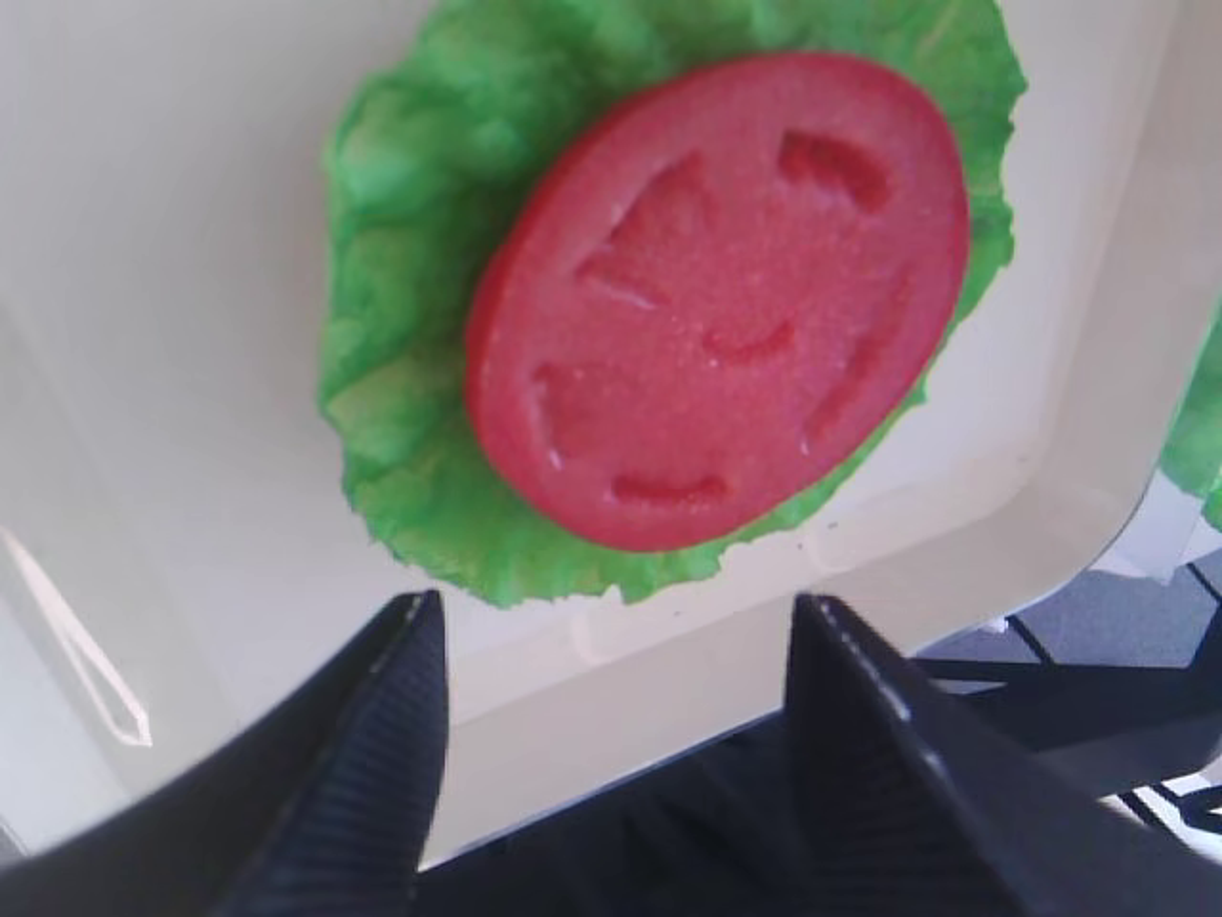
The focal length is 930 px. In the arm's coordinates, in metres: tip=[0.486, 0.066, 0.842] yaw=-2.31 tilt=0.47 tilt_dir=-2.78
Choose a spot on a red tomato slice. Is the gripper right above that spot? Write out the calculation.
Red tomato slice: at (728, 277)
Where the gripper would land: (541, 508)
Gap right in the picture: about 0.033 m
Gap up in the picture: about 0.031 m
Picture right, in the arm's axes = (cos(yaw), sin(yaw)) = (cos(-2.31), sin(-2.31)) = (-0.674, -0.739)
Picture up, in the arm's axes = (-sin(yaw), cos(yaw)) = (0.739, -0.674)
Move = gap right * picture right + gap up * picture up = 0.033 * (-0.674, -0.739) + 0.031 * (0.739, -0.674) = (0.001, -0.045) m
New position = tip + move = (0.486, 0.066) + (0.001, -0.045) = (0.487, 0.021) m
Length of the move = sqrt(0.001^2 + (-0.045)^2) = 0.045 m
Lined up (within 0.02 m)? 0.045 >= 0.02, so no
